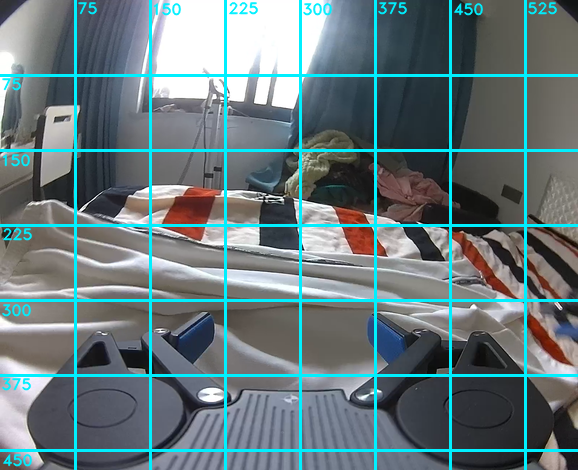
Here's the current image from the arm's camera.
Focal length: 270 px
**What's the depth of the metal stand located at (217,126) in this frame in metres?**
The camera is 1.52 metres from the metal stand located at (217,126).

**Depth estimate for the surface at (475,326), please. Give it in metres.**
It's roughly 0.38 metres from the lens.

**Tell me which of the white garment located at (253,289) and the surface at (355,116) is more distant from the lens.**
Looks like the surface at (355,116).

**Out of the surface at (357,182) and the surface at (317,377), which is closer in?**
It looks like the surface at (317,377) is nearer.

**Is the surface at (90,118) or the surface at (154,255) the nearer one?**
The surface at (154,255), I think.

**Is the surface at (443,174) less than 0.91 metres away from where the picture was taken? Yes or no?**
no

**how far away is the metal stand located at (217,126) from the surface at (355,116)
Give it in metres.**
0.93 metres

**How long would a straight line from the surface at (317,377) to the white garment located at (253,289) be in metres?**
Just about 0.13 metres.

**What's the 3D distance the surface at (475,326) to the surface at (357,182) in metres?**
Approximately 1.19 metres.

